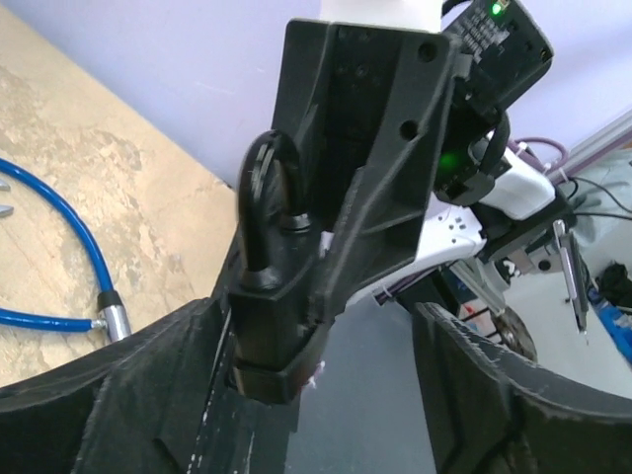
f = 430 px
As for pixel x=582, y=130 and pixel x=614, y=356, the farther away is pixel x=614, y=356.
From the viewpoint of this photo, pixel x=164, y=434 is 0.103 m away.
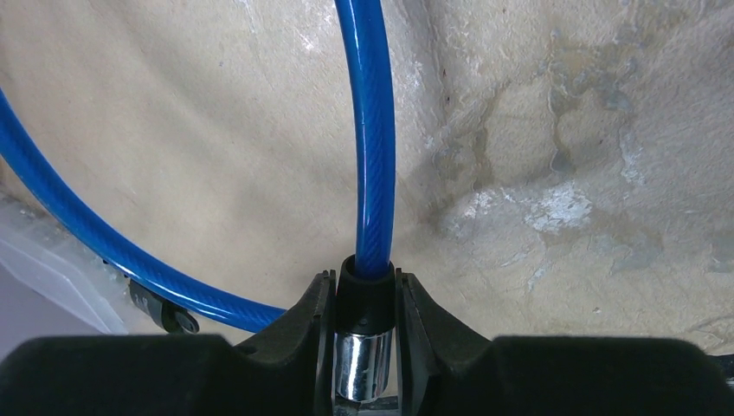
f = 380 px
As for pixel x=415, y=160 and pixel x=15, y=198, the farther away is pixel x=15, y=198.
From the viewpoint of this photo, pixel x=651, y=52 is 0.097 m away.
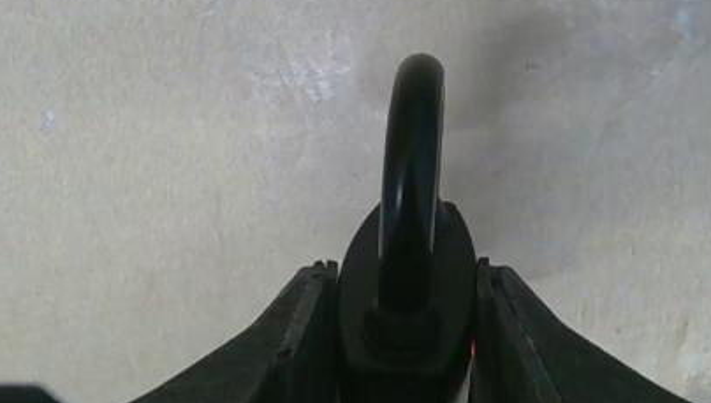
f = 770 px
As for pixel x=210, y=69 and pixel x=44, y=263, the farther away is pixel x=44, y=263.
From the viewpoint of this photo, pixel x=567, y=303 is 0.206 m away.
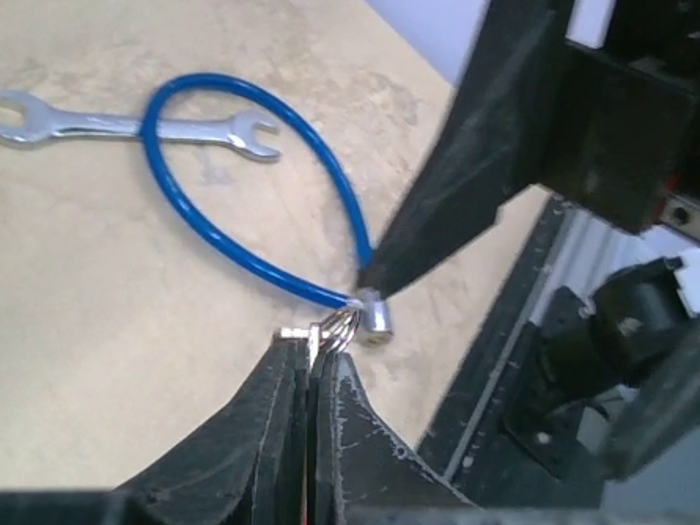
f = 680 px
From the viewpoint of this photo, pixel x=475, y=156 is 0.178 m away.
